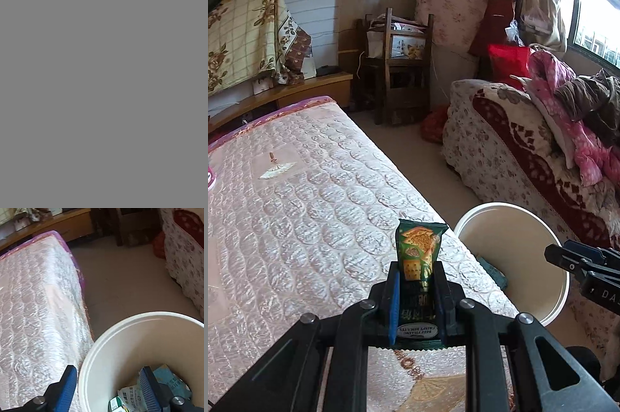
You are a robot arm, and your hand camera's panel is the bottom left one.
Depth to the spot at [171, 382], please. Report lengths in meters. around 0.373 m
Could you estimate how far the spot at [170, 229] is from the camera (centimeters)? around 66.5 cm
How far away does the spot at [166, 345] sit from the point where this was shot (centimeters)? around 34.3 cm
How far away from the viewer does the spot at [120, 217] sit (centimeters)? around 113.5 cm
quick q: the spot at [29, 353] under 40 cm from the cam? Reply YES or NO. YES
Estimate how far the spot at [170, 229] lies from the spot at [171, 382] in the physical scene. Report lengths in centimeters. around 66.2 cm
